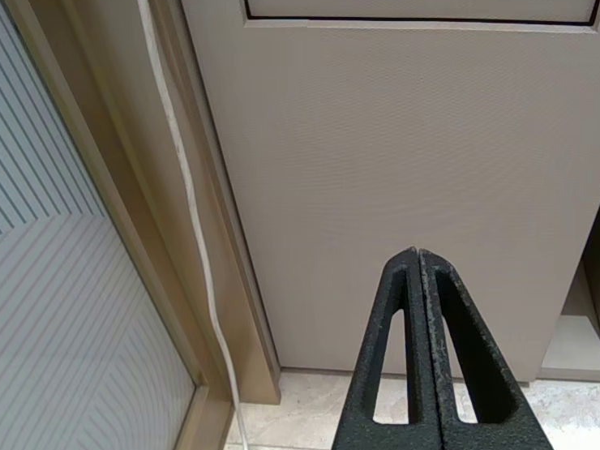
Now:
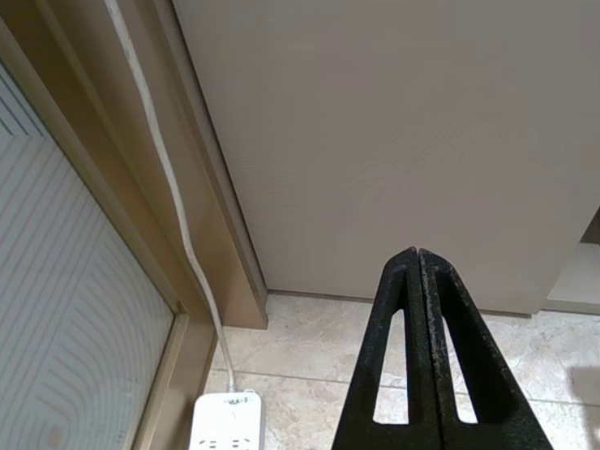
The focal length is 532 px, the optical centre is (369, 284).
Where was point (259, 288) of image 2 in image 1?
[274, 365]
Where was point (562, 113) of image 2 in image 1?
[530, 189]
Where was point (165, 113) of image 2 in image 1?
[201, 199]
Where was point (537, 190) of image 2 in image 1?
[518, 258]
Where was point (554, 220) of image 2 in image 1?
[537, 286]
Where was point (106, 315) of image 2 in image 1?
[139, 376]
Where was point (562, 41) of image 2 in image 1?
[521, 131]
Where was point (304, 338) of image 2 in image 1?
[315, 412]
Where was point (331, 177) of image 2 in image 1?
[338, 254]
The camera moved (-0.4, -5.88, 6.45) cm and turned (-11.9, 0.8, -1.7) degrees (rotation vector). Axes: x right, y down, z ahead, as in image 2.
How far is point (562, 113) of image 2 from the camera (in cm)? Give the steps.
In image 1: (530, 189)
Lens distortion: small
With the camera's turn undone = (530, 189) rotated by (11.9, -0.8, 1.7) degrees = (536, 75)
Disparity in y = 75 - 113 = -38 px
Pixels from centre = 75 - 284 = -209 px
Depth = (focal length * move down - pixels from centre * move ahead) / disparity = (532 * (-5.88) - (-209) * 6.45) / (-38) = (-3128.16 - (-1348.05)) / (-38) = -1780.11 / (-38) = 46.8 cm
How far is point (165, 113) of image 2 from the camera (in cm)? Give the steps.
In image 1: (201, 199)
Lens distortion: small
With the camera's turn undone = (201, 199) rotated by (11.9, -0.8, 1.7) degrees = (187, 74)
Disparity in y = 74 - 113 = -39 px
Pixels from centre = 74 - 284 = -210 px
Depth = (focal length * move down - pixels from centre * move ahead) / disparity = (532 * (-5.88) - (-210) * 6.45) / (-39) = (-3128.16 - (-1354.5)) / (-39) = -1773.66 / (-39) = 45.5 cm
